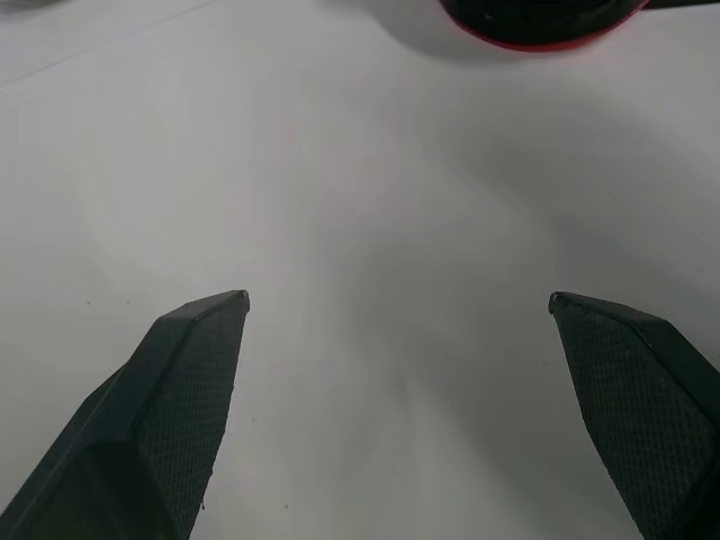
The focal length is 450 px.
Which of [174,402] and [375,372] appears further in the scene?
[375,372]

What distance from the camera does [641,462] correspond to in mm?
69

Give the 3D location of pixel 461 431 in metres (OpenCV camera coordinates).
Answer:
(0.032, 0.051, 0.139)

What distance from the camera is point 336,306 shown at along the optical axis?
164mm

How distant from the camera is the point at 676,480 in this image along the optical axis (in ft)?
0.201

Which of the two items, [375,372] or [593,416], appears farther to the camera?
[375,372]

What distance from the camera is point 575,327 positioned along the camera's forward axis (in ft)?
0.299

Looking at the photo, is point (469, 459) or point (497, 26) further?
point (497, 26)

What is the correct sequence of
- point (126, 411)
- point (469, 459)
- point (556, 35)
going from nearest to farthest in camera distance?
point (126, 411), point (469, 459), point (556, 35)

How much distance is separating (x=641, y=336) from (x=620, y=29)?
8.38 inches

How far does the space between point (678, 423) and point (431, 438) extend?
0.089 meters

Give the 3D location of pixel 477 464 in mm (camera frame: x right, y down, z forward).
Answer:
(35, 58, 132)

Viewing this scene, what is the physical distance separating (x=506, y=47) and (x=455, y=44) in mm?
26

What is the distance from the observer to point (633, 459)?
0.233ft

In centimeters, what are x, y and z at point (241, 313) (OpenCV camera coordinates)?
(-2.6, 0.9, 9.7)

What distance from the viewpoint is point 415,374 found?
0.151m

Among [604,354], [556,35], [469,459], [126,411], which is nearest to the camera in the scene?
[126,411]

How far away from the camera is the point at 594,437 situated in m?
0.083

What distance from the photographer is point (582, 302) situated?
0.090m

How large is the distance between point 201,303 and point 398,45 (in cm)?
19.5

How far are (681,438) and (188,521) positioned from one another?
0.240ft

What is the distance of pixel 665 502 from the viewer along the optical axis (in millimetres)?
63
